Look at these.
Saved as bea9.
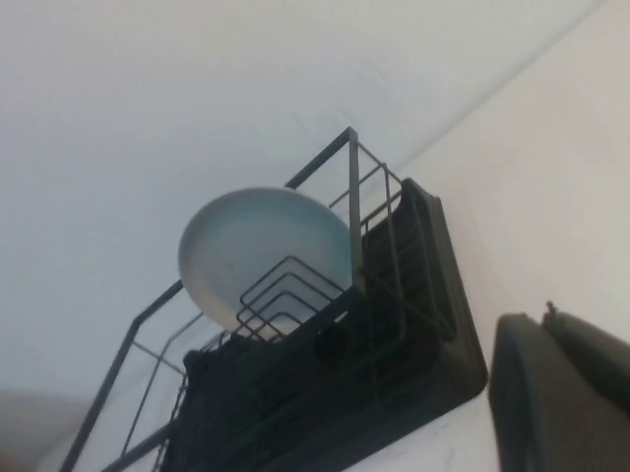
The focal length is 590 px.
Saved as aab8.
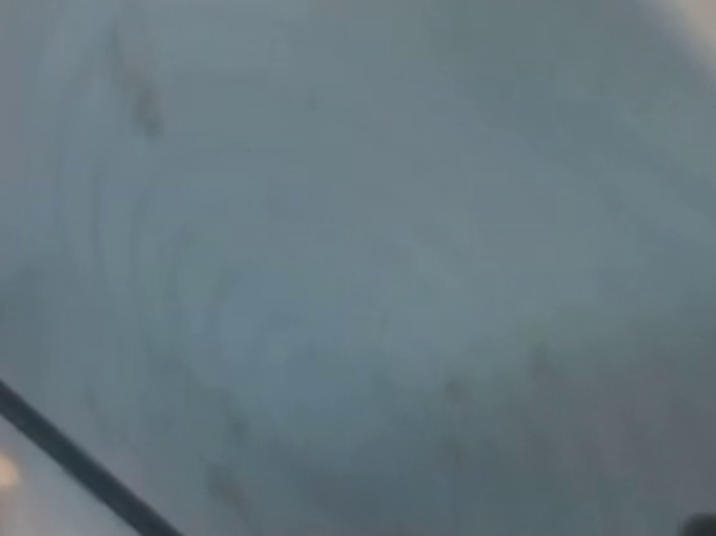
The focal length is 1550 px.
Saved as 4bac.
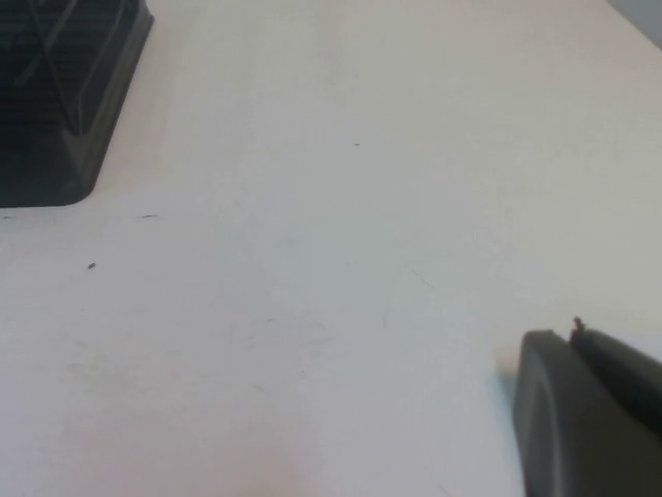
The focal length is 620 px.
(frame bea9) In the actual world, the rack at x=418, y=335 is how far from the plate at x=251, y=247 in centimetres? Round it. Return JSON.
{"answer_cm": 21}
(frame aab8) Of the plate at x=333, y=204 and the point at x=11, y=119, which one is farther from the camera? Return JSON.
{"answer": "point at x=11, y=119"}
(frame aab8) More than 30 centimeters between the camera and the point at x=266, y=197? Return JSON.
{"answer": false}
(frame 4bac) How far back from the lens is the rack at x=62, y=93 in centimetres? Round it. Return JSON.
{"answer_cm": 37}
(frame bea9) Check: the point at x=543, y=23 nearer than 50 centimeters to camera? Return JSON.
{"answer": false}
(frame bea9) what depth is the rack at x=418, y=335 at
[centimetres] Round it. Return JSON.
{"answer_cm": 46}
